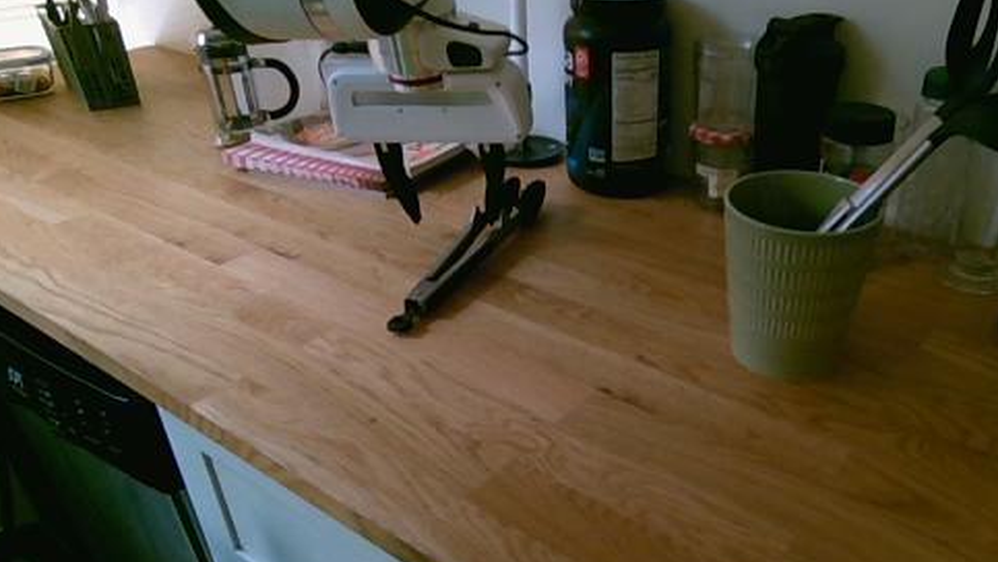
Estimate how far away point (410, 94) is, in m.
0.773
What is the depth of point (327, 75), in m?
0.790
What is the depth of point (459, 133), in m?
0.785
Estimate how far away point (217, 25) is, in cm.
64.6
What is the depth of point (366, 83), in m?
0.772
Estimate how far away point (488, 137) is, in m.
0.782
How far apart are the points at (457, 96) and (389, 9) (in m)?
0.149
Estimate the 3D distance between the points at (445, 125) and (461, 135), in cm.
1.8
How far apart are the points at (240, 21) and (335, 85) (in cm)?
14.3
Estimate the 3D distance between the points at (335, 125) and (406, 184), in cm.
8.9
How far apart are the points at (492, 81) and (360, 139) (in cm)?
16.5
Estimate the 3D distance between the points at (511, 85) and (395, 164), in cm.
16.2
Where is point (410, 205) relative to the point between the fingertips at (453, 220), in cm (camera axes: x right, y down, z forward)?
-4.3, -1.4, -1.4
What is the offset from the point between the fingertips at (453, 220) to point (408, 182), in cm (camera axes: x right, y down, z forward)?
-4.3, -3.6, -2.2
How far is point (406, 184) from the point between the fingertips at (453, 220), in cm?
6.1
